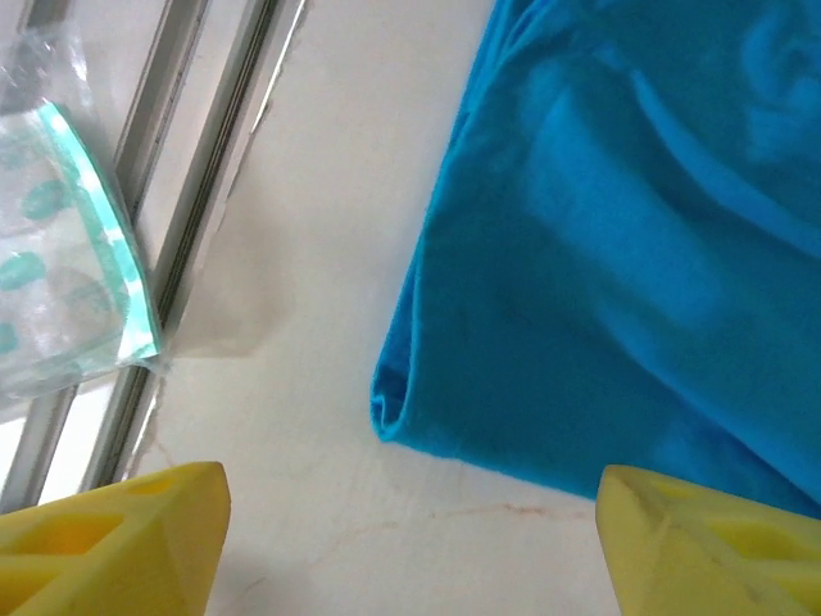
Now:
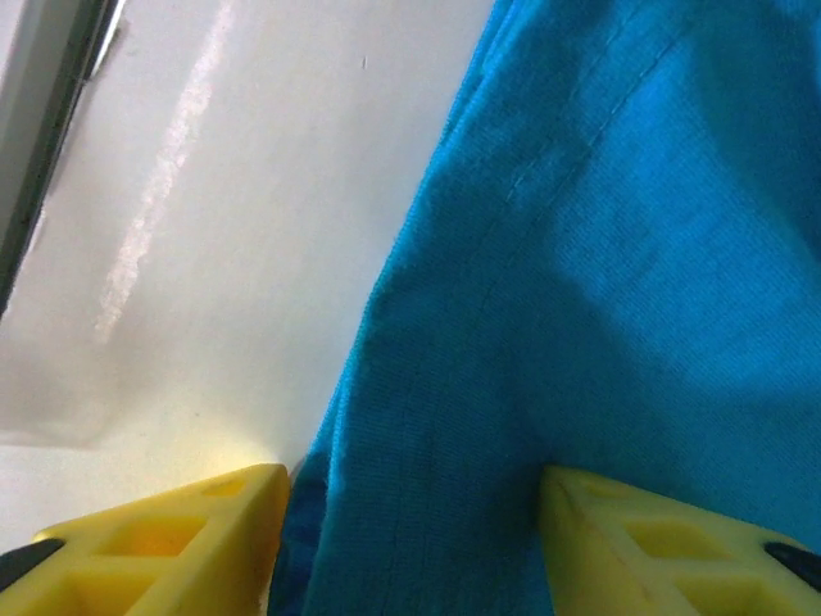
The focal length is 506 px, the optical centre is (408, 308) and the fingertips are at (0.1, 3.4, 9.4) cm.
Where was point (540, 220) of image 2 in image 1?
[509, 184]
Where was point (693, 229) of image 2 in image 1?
[588, 181]
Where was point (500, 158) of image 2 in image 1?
[483, 151]
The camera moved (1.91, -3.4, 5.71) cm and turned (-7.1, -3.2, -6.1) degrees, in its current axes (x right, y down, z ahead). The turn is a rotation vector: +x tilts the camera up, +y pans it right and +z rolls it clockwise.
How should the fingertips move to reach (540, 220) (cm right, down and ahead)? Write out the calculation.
In image 1: (509, 184)
Lens distortion: small
With the camera's turn undone = (509, 184) rotated by (7.1, 3.2, 6.1) degrees = (560, 127)
Shift in y = 127 - 220 = -93 px
Pixels from centre = 127 - 308 = -181 px
Depth = (focal length * move down - pixels from centre * move ahead) / shift = (506 * (-3.4) - (-181) * 5.71) / (-93) = (-1720.4 - (-1033.51)) / (-93) = -686.89 / (-93) = 7.4 cm
Right of the camera = (x - centre x) * depth / focal length = (540 - 408) * 7.4 / 506 = 1.9 cm
Down from the camera = (y - centre y) * depth / focal length = (220 - 308) * 7.4 / 506 = -1.3 cm
From the fingertips = (right, down, depth) - fingertips = (1.9, -1.3, 7.4) - (0.1, 3.4, 9.4) = (1.8, -4.7, -2.0) cm
Between the fingers? no
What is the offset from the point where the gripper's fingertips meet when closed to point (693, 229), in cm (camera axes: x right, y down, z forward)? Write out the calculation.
In image 1: (588, 181)
Lens distortion: small
With the camera's turn undone = (588, 181) rotated by (7.1, 3.2, 6.1) degrees = (645, 131)
Shift in y = 131 - 229 = -98 px
Pixels from centre = 131 - 308 = -177 px
Depth = (focal length * move down - pixels from centre * move ahead) / shift = (506 * (-3.4) - (-177) * 5.71) / (-98) = (-1720.4 - (-1010.67)) / (-98) = -709.73 / (-98) = 7.2 cm
Right of the camera = (x - centre x) * depth / focal length = (693 - 408) * 7.2 / 506 = 4.1 cm
Down from the camera = (y - centre y) * depth / focal length = (229 - 308) * 7.2 / 506 = -1.1 cm
From the fingertips = (right, down, depth) - fingertips = (4.1, -1.1, 7.2) - (0.1, 3.4, 9.4) = (4.0, -4.5, -2.2) cm
Between the fingers? no
